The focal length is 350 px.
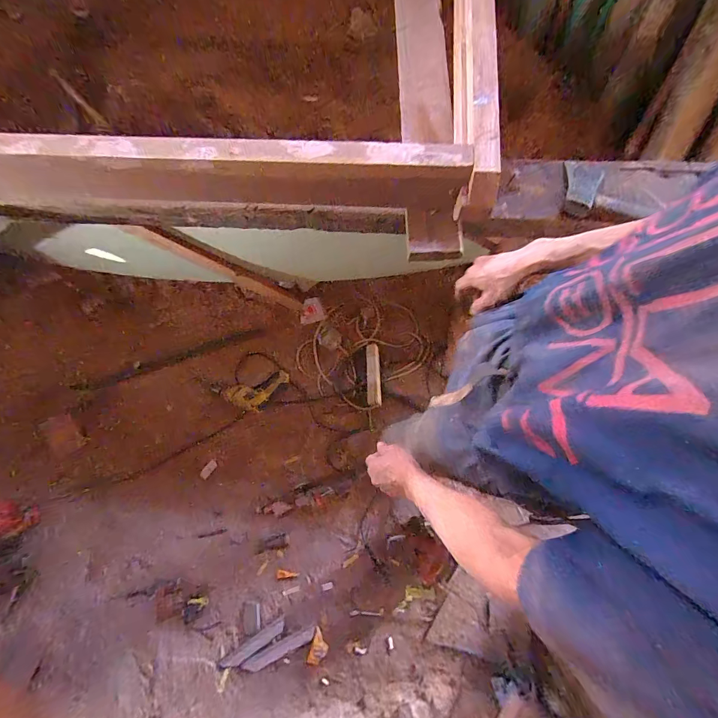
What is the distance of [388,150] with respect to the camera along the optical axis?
1.804 ft

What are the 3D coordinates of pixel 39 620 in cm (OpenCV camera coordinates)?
(-105.5, 86.3, 117.0)

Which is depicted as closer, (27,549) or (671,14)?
(671,14)

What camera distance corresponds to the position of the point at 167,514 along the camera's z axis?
1305 mm

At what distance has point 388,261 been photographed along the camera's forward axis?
131.5 centimetres

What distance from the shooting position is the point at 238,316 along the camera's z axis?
139.9 cm

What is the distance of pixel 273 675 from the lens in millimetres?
1230

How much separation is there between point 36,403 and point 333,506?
1.059 m

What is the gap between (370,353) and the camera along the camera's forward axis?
4.701 feet

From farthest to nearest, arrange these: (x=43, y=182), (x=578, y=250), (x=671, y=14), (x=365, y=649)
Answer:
1. (x=365, y=649)
2. (x=43, y=182)
3. (x=671, y=14)
4. (x=578, y=250)

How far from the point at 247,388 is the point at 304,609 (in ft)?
2.680

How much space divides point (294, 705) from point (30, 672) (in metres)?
0.805

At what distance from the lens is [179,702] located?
3.725ft

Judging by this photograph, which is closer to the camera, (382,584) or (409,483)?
(409,483)

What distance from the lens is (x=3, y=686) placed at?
1012 mm

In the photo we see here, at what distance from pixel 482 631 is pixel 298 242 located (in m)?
1.386

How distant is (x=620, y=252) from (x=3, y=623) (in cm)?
183.4

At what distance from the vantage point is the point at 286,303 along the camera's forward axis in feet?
4.520

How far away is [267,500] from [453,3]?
1450 mm

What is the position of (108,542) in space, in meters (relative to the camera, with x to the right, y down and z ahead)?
(-0.917, 0.671, 1.295)

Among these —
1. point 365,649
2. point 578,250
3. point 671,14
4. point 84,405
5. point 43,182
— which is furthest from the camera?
point 84,405

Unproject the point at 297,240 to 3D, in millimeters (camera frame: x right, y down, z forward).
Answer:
(-206, -399, 1188)

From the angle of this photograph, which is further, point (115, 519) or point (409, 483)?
point (115, 519)
